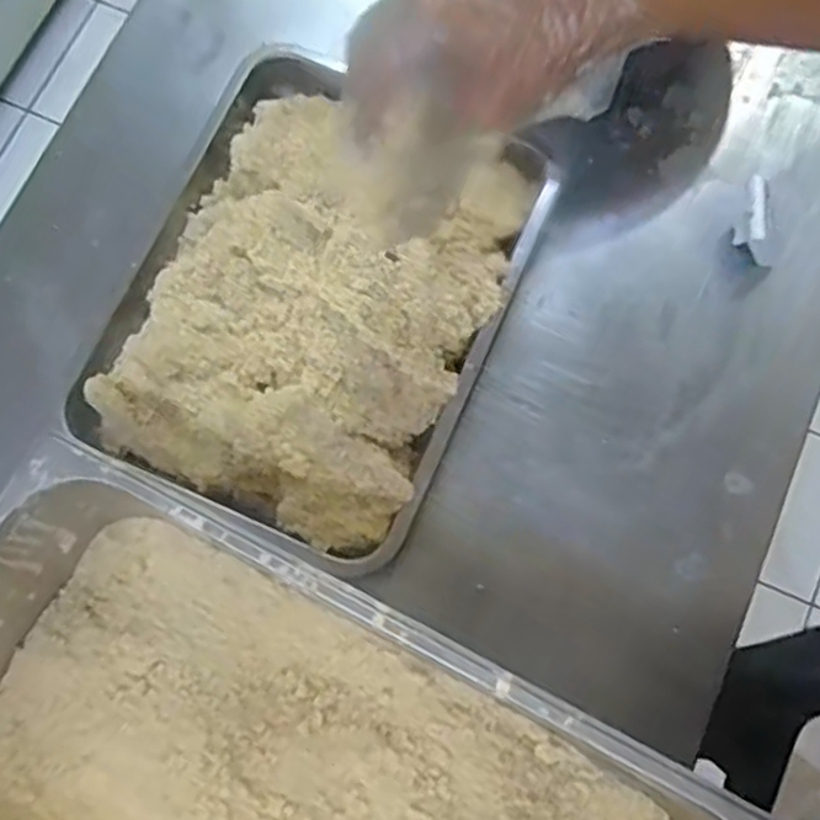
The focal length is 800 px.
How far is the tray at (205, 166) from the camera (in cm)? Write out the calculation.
Endpoints: (532, 138), (316, 567)
Real size ≈ 38.2 cm
Size in pixels = sqrt((532 - 316)^2 + (567 - 138)^2) = 480 px
Depth = focal length * real size / size in pixels = 800 * 38.2 / 480 = 63.7 cm
